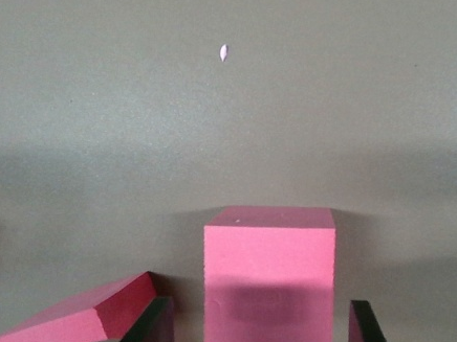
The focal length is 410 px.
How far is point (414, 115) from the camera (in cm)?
23.2
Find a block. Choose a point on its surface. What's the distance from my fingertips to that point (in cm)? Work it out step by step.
Where the fingertips would meet: at (260, 329), depth ~ 16.4 cm
Block: at (267, 254), depth ~ 18.5 cm
Forward = object depth - fingertip depth = 18.5 - 16.4 = 2.1 cm
Right of the fingertips ~ 0.2 cm
Down from the fingertips ~ -2.6 cm
Distance = sqrt(forward**2 + right**2 + down**2) = sqrt(2.1**2 + 0.2**2 + (-2.6)**2) = 3.3 cm
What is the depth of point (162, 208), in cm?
24.7
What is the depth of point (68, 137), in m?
0.249
